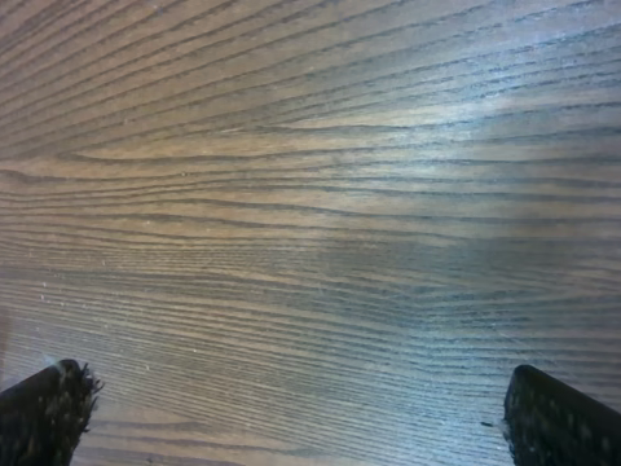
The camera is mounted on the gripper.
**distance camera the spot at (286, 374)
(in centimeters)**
Approx. 21.3 centimeters.

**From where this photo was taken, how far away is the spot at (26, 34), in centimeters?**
Approx. 24.4 centimeters.

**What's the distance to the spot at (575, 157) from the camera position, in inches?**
Approx. 5.7 inches.

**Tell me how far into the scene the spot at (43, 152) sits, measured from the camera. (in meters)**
Approx. 0.258 meters.

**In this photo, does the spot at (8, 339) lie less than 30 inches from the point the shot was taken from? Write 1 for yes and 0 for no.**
1

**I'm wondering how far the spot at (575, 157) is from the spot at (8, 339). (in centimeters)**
Approx. 37.9 centimeters.

